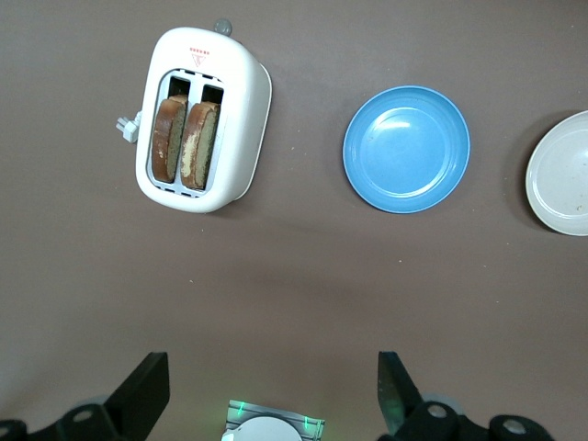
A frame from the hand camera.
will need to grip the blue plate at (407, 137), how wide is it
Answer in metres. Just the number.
0.197
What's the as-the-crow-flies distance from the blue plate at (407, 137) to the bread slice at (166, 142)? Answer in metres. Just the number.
0.369
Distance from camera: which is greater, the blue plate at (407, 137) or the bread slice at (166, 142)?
blue plate
